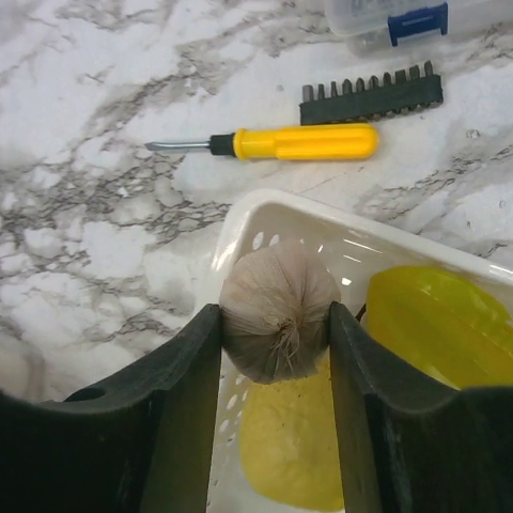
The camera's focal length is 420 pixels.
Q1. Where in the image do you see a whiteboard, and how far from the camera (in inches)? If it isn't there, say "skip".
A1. skip

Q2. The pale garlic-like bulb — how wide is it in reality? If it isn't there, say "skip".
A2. 1.4 in

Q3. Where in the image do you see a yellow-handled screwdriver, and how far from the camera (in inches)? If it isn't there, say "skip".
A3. (304, 142), 9.1 in

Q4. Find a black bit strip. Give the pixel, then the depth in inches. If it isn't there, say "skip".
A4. (372, 98), 9.0 in

